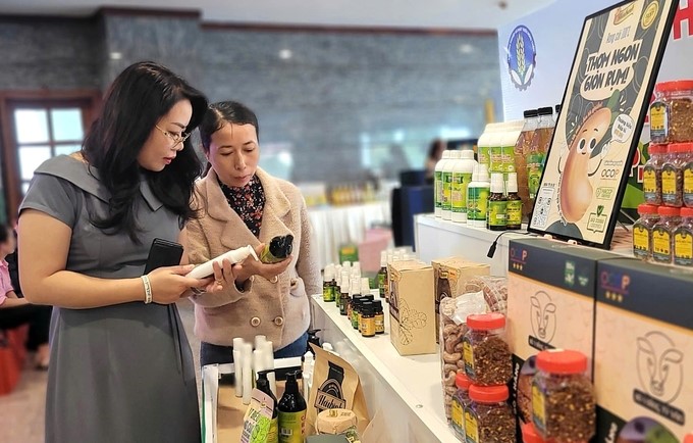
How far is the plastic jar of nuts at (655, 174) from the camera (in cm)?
86.8
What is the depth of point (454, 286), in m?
1.244
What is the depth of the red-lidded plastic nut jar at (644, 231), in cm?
86.3
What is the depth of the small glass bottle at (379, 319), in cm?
143.5
